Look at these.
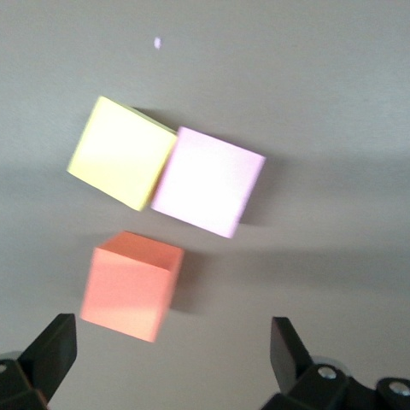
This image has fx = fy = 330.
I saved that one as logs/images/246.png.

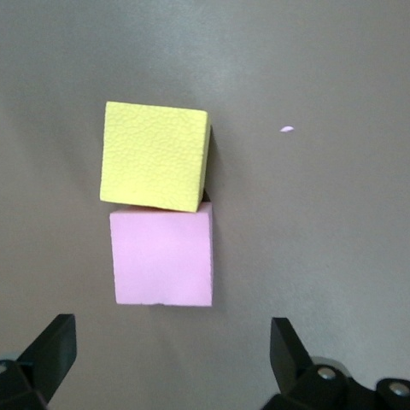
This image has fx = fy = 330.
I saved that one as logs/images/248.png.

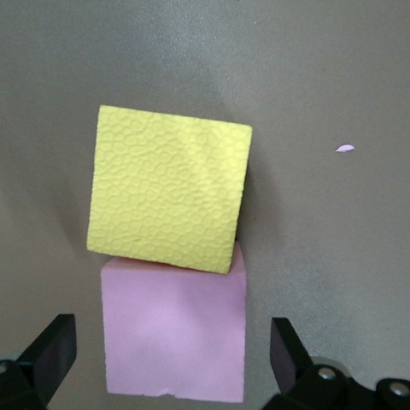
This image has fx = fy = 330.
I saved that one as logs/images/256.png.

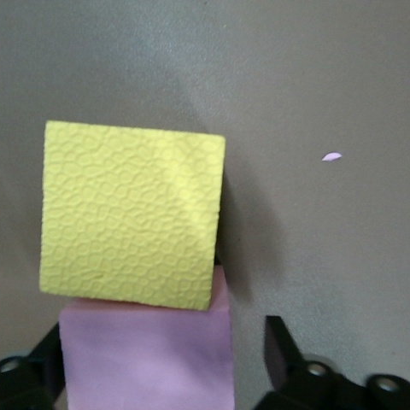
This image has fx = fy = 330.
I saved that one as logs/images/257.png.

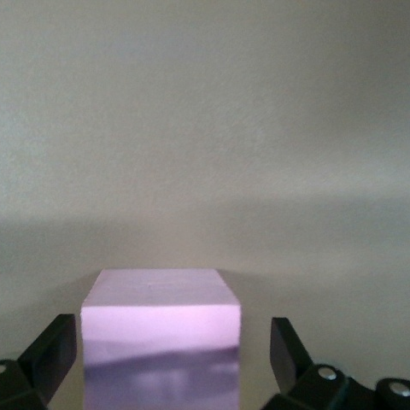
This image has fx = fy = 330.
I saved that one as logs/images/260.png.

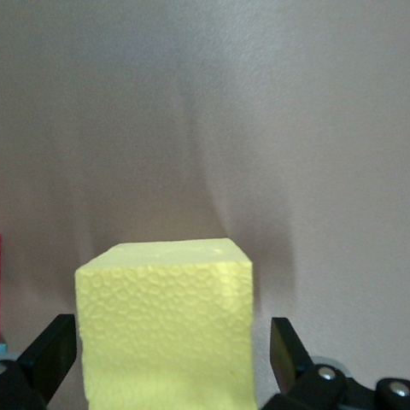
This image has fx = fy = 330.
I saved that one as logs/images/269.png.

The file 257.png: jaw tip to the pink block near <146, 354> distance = 2 inches
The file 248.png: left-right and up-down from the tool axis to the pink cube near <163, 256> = 0 inches to the left and 1 inch up
